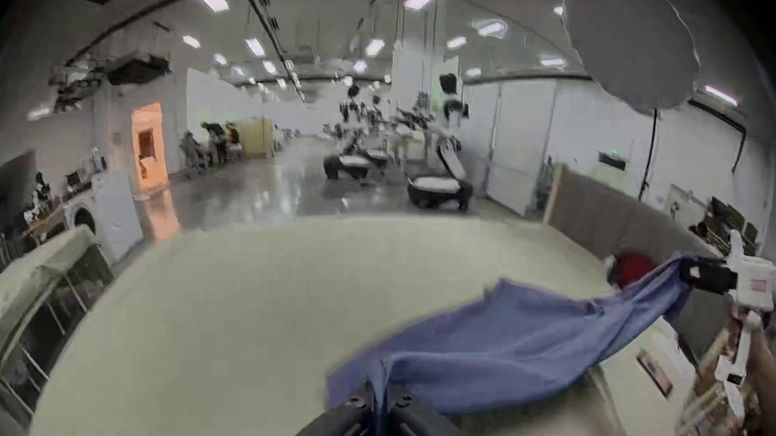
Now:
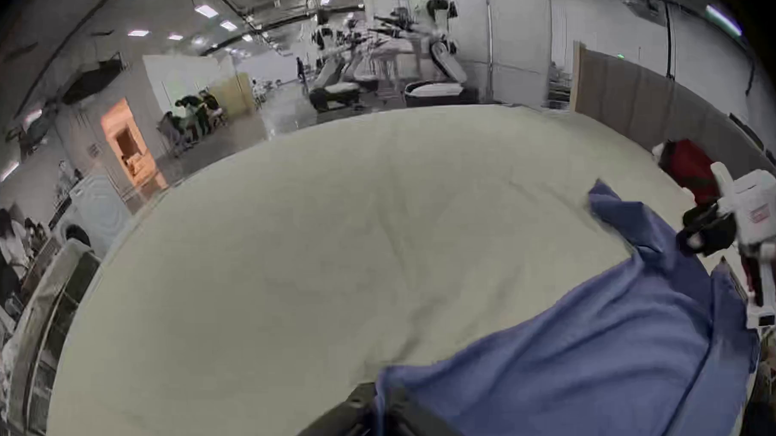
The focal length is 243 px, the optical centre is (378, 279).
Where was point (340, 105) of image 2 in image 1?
[348, 177]
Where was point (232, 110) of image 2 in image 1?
[250, 150]
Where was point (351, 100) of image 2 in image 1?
[360, 174]
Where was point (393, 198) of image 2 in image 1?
[381, 306]
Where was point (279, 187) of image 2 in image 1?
[304, 274]
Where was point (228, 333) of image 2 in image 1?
[273, 371]
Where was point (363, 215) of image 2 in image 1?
[361, 315]
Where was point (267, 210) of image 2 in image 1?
[296, 292]
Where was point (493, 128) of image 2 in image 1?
[465, 248]
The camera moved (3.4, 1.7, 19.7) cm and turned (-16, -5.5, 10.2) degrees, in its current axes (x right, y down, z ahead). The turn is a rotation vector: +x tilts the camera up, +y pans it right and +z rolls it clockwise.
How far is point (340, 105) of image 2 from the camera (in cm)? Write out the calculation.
Same point in image 1: (348, 177)
Lens distortion: too large to triangulate
Depth by eye ≈ 276.9 cm
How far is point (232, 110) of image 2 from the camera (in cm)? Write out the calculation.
Same point in image 1: (250, 150)
Lens distortion: too large to triangulate
Depth by eye ≈ 476.8 cm
